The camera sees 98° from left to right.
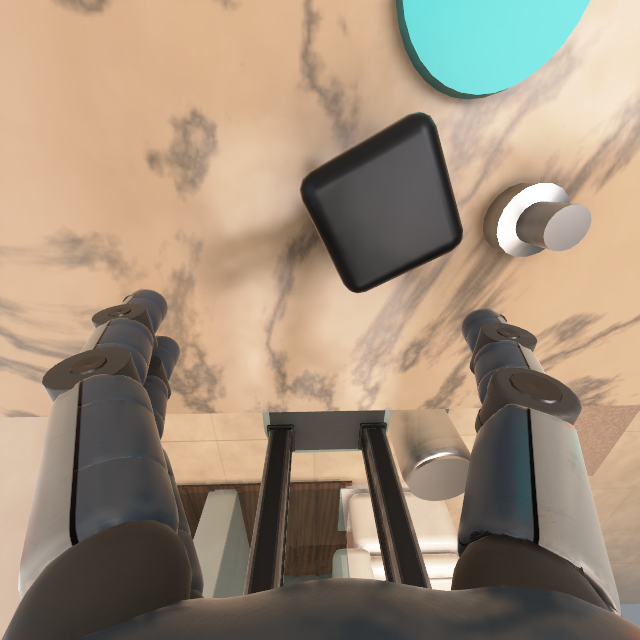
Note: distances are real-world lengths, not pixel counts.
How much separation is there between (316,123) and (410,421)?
1252 mm

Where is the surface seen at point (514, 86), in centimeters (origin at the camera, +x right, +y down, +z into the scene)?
(8.8, -10.6, 12.6)

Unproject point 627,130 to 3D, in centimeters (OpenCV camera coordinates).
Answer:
(15.0, -9.2, 13.5)

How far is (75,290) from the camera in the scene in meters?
0.163

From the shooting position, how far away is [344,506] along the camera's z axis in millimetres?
1670

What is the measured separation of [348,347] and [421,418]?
1151mm

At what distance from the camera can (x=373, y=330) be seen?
0.596 feet

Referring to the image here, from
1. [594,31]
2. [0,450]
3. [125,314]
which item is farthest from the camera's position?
[0,450]

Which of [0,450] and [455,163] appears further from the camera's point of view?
[0,450]

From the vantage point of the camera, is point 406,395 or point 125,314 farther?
point 406,395

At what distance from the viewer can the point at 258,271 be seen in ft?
0.529

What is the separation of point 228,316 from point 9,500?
5.391 feet

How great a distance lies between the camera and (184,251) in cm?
15.5

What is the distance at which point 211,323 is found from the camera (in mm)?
176

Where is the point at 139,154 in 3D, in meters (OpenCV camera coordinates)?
(-0.087, -0.080, 0.133)

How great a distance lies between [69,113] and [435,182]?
16.3 centimetres

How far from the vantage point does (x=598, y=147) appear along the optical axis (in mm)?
138

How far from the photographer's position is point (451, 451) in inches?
41.03

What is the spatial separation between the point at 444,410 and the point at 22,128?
1435 mm

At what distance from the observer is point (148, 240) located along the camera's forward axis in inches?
5.97

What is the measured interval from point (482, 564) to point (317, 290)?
13.9cm

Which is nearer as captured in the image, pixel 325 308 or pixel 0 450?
pixel 325 308

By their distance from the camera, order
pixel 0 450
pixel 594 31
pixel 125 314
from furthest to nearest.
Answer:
pixel 0 450
pixel 594 31
pixel 125 314
